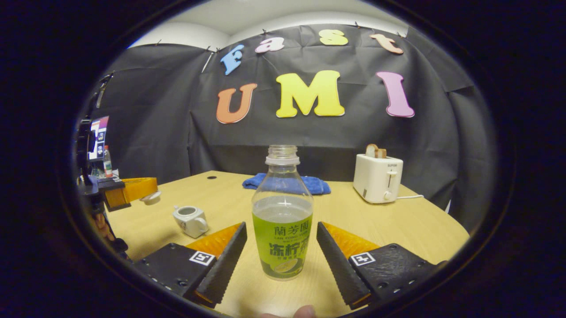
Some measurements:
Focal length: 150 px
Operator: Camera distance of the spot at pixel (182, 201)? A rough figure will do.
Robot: 15 inches
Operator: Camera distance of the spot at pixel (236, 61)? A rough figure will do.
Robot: 34 inches
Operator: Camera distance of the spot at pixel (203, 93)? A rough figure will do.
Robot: 39 inches
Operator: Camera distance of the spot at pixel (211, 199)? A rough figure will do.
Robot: 17 inches
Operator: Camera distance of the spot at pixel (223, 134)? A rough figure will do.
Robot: 35 inches
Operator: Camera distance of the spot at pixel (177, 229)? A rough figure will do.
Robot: 9 inches
